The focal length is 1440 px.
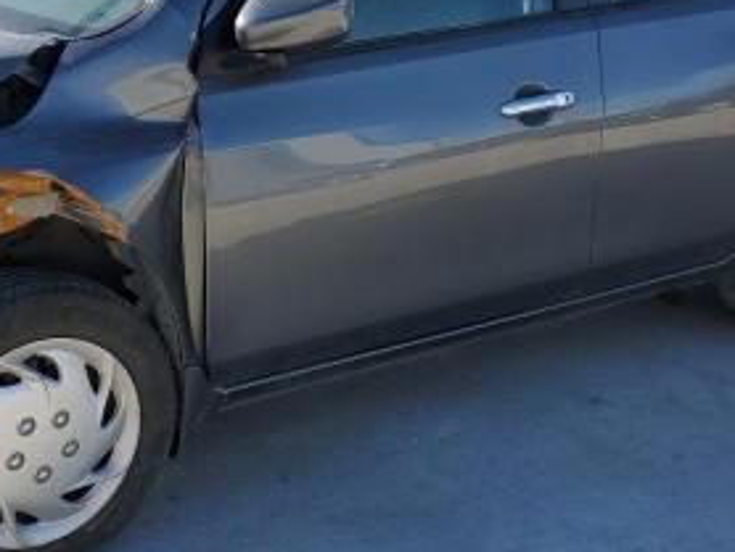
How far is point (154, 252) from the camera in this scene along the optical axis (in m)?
3.26

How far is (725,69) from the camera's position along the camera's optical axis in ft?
14.3

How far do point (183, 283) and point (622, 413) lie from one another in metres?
1.63

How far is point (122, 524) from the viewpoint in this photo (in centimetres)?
339

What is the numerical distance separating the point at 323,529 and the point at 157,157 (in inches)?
40.8

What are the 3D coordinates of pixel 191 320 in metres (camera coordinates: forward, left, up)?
(3.37, 0.41, -0.11)

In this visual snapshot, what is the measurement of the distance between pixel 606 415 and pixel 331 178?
4.42 ft

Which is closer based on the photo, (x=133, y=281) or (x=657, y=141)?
(x=133, y=281)

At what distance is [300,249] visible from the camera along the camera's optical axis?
3.47m

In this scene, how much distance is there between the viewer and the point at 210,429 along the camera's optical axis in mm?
4092

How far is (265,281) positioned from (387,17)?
30.5 inches

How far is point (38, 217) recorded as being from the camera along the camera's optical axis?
3103 millimetres

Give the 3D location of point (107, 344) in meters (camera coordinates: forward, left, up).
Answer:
(3.20, 0.58, -0.15)

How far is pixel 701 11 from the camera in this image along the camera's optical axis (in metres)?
4.34

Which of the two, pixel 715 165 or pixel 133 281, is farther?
pixel 715 165

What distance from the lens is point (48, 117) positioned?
10.2ft

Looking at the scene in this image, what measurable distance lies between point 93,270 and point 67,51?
0.53 meters

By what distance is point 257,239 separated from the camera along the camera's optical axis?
3389 mm

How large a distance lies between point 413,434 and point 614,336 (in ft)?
3.64

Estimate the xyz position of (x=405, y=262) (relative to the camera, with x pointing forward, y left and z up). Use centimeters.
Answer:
(371, -10, 4)

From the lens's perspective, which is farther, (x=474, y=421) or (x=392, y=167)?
(x=474, y=421)
